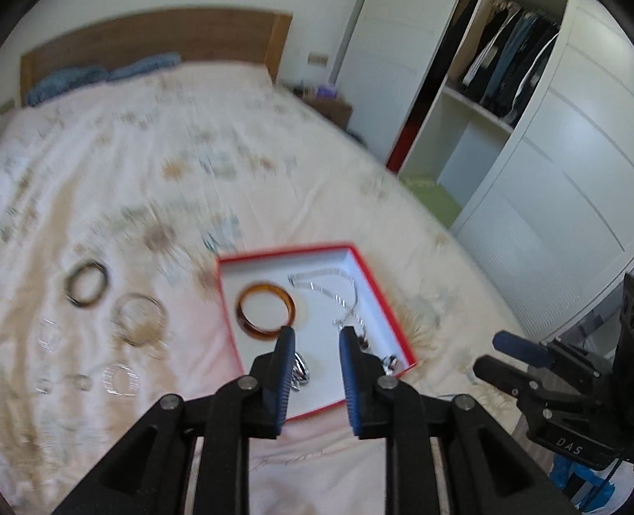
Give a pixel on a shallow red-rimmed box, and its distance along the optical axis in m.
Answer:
(287, 250), 0.347 m

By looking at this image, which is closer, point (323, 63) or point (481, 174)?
point (481, 174)

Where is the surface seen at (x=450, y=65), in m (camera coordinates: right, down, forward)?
(0.719, -1.049, 0.957)

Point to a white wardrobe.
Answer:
(572, 173)

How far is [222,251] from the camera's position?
354 mm

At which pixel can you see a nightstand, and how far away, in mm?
(333,106), 1554 mm

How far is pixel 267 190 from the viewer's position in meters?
0.47

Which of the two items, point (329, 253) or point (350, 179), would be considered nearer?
point (329, 253)

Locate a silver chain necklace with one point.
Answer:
[321,288]

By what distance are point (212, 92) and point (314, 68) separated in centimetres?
114.1

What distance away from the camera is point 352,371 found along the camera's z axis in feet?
0.27

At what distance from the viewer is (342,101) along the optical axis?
1611mm

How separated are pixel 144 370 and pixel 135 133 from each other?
0.65 metres

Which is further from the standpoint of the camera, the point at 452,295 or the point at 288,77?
the point at 288,77

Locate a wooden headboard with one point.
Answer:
[153,39]

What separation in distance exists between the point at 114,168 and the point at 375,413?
0.63 metres

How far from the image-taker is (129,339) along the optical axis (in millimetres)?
237

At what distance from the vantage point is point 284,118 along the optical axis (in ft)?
2.63

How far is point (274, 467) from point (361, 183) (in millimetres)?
551

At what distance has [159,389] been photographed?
0.711 ft

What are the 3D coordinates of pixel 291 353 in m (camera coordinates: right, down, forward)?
(-0.010, 0.039, 0.100)

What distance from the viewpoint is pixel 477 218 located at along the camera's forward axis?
109.1cm

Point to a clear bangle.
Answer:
[162, 315]
